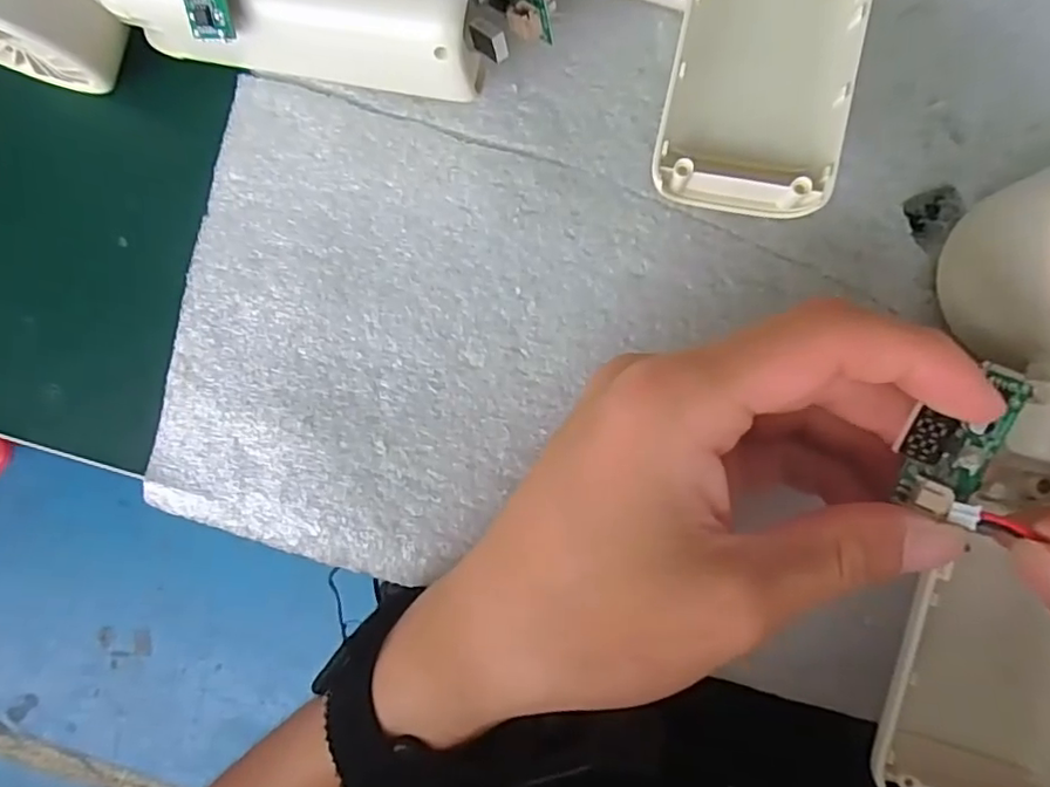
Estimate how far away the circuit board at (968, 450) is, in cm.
14.7
